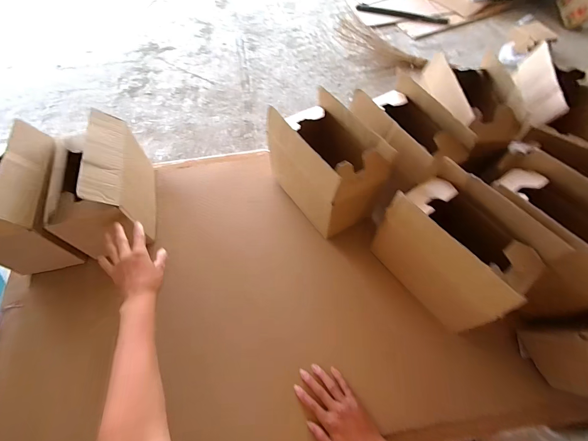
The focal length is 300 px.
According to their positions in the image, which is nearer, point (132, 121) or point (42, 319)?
point (42, 319)

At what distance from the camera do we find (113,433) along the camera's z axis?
0.32m

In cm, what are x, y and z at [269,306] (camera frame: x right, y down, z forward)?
(-6.3, 21.9, 75.0)

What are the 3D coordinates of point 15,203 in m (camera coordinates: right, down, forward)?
(-0.484, -0.030, 0.514)

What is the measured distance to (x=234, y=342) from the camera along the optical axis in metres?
0.71

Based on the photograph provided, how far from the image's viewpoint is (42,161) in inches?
22.71

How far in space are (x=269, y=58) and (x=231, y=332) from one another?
2162mm

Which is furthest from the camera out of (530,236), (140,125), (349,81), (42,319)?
(349,81)

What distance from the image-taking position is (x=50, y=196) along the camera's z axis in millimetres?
575

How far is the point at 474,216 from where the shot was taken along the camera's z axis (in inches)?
20.46

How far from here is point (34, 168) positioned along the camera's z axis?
55.8 cm

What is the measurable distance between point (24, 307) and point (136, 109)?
171.6 cm

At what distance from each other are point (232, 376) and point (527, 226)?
25.98 inches

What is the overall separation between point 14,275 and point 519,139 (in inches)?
44.13

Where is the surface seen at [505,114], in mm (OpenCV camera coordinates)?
(422, -212, 590)

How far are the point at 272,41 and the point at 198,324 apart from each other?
92.29 inches

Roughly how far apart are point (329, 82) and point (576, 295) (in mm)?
1989

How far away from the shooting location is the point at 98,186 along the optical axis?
0.53 m

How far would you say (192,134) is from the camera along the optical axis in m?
1.89

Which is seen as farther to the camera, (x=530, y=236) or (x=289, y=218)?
(x=289, y=218)

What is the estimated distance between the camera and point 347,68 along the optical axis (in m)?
2.22

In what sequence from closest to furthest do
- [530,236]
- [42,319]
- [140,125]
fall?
[530,236] → [42,319] → [140,125]

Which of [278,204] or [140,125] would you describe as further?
[140,125]
